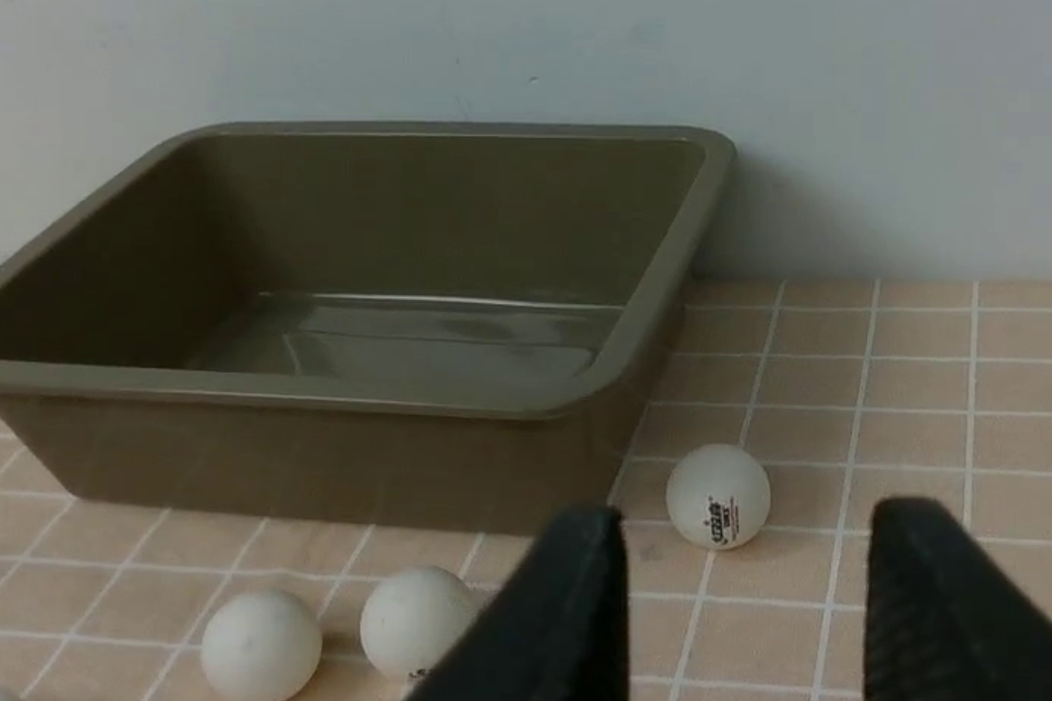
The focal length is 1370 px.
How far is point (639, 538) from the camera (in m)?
0.54
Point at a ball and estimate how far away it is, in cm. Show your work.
Location: (718, 480)
Endpoints: (718, 444), (718, 548)
Span in the image = 548 − 444 = 104 px
Actual span ≈ 3.9 cm
Distance = focal length × actual span / span in the image = 1370 × 3.9 / 104 = 51.4 cm
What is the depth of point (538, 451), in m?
0.50
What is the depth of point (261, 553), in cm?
55.7
